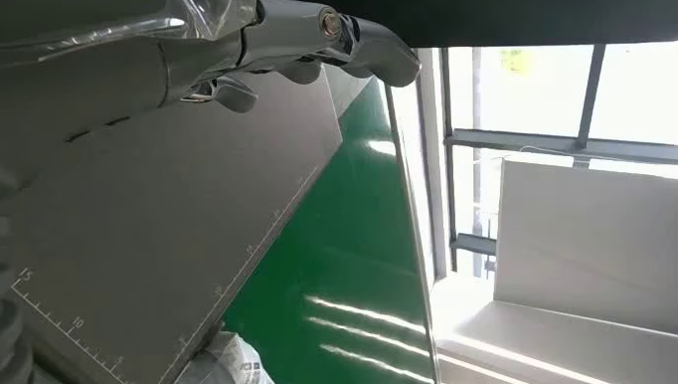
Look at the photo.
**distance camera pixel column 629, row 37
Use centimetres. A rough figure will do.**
30 cm

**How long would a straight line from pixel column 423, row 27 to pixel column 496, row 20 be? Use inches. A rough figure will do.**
2 in

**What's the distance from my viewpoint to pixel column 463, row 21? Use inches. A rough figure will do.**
13 in

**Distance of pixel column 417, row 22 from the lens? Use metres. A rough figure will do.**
0.35 m

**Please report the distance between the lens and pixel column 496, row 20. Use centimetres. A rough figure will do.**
32 cm

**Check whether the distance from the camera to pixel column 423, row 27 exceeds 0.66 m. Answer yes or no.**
No

